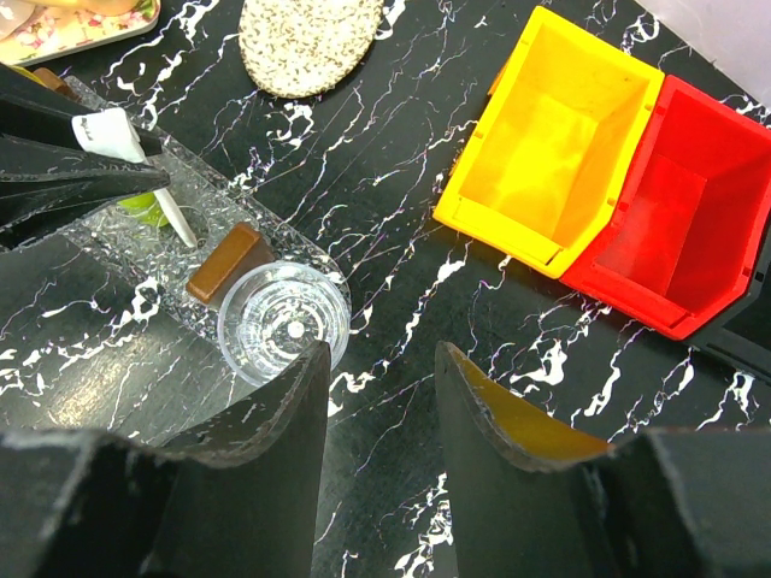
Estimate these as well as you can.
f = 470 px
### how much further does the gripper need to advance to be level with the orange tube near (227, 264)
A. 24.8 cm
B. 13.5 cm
B. 13.5 cm

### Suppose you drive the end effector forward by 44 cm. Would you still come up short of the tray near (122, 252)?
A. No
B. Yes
A. No

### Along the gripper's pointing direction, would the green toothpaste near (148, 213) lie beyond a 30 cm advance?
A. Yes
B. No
B. No

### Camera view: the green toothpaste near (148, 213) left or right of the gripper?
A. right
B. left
B. left

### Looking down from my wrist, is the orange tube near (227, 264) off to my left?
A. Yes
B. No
A. Yes

